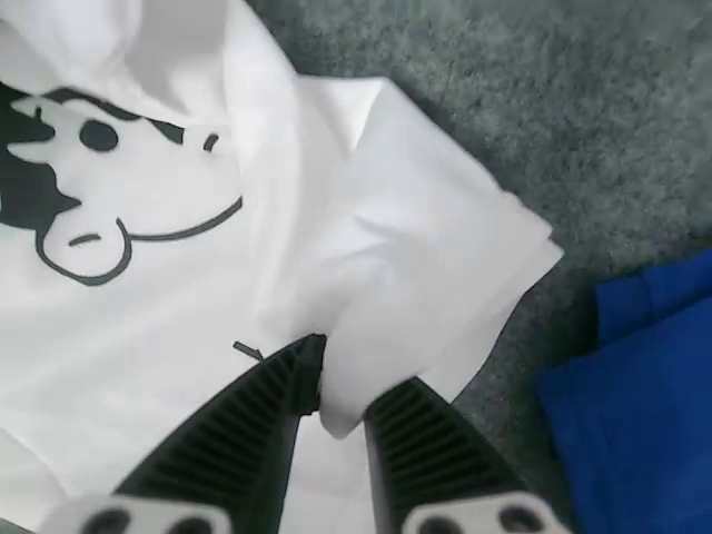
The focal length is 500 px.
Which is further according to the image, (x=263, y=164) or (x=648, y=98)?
(x=648, y=98)

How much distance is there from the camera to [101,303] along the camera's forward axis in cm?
16.5

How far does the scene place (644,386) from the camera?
16.2 centimetres

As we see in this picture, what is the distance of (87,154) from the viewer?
15.5 cm

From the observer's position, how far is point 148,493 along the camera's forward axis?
0.078 meters

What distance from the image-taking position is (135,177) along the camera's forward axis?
154 mm

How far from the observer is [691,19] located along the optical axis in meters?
0.180

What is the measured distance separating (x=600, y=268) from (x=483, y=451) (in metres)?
0.120

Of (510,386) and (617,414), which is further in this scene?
(510,386)

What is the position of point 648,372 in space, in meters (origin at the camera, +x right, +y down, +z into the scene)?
(0.091, 0.034, 0.162)

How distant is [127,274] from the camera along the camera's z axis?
0.530ft

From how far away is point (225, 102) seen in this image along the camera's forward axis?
146 mm

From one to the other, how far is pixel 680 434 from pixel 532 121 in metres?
0.113

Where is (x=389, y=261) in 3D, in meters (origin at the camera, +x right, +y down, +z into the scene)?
(0.007, -0.002, 0.144)

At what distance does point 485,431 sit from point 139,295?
0.131m

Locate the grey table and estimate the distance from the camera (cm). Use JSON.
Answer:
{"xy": [556, 100], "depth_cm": 17.7}

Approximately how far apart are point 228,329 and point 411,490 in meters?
0.092

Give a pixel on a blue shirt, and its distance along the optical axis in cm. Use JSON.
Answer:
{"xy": [634, 389], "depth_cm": 16.3}

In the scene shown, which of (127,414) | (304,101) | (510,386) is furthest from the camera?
(510,386)
